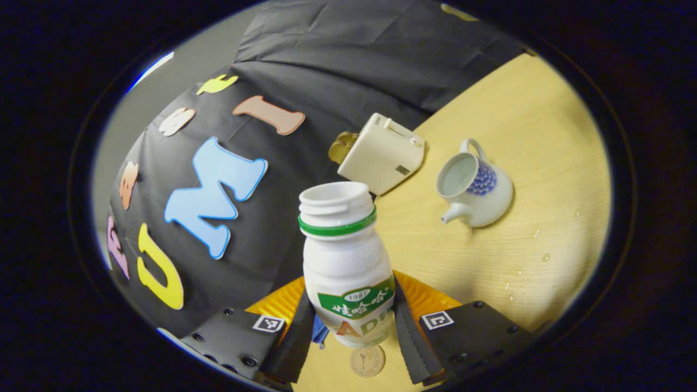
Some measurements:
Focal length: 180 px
1. How far does pixel <410, 191> lie from the point of view of this shot in m?
0.378 m
2. hey which is further back, pixel <413, 266> or pixel <344, 173>
Pixel <344, 173>
3. camera to pixel <488, 144> distance pls
I need it in m.
0.186 m
4. What is the Euclidean distance between pixel <410, 191> and pixel <362, 264> in m?
0.328 m
5. Check whether the distance from the camera to pixel <329, 77> is below 0.8 m. Write 1 for yes and 0 for no.
1
6. Which is farther out, pixel <362, 264> or pixel <450, 273>?
Pixel <450, 273>
